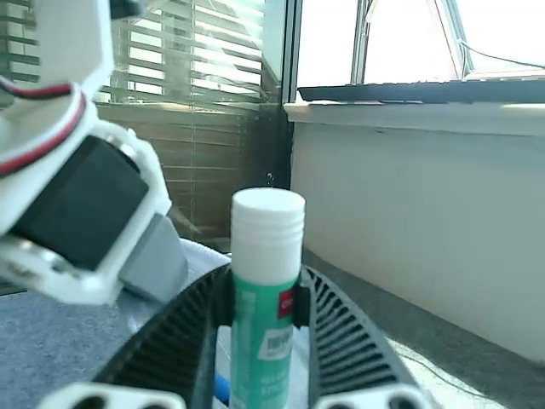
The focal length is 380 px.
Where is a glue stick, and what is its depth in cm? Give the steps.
Pixel: (266, 298)
Endpoints: (234, 297), (293, 299)
Apparent span = sqrt((293 - 234)**2 + (299 - 297)**2) = 59 px
Real span ~ 1.8 cm
Distance from the camera = focal length * real span / apparent span = 380 * 1.8 / 59 = 11.6 cm
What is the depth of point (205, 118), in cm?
68.9
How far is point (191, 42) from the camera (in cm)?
65.4
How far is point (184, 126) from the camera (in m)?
0.67
